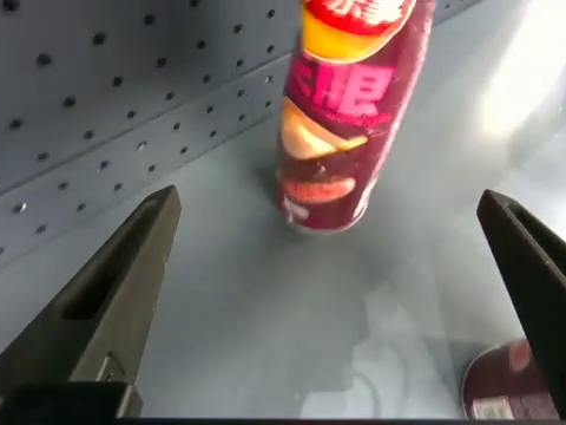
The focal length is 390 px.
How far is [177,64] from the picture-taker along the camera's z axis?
0.23 meters

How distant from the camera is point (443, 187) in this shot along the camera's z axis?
0.932 feet

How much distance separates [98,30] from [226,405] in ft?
0.66

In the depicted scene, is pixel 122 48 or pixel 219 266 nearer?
pixel 122 48

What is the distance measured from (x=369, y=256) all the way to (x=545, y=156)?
0.18m

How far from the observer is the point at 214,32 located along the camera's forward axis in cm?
22.9

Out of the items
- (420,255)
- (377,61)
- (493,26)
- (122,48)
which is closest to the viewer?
(377,61)

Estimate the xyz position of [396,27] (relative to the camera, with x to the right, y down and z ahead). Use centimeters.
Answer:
(3.9, -6.2, 13.0)

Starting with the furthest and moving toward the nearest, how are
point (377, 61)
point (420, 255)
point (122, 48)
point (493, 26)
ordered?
point (493, 26)
point (420, 255)
point (122, 48)
point (377, 61)

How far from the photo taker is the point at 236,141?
0.31 meters

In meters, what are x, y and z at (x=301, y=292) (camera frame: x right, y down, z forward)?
(0.012, 0.051, 0.248)

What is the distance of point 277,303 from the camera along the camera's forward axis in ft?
0.80

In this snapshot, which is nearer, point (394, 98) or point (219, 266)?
point (394, 98)

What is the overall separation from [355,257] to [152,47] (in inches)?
6.81

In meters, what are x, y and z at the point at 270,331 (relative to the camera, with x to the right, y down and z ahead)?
(-0.007, 0.072, 0.235)

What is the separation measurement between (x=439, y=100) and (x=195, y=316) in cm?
26.7

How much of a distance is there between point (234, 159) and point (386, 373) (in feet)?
0.60

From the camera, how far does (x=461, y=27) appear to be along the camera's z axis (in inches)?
15.56

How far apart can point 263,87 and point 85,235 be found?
0.530ft

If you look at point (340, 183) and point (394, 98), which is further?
point (340, 183)

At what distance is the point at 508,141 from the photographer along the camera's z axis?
312 mm

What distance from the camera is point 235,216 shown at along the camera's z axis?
276 mm

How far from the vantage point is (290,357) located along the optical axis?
22.7cm
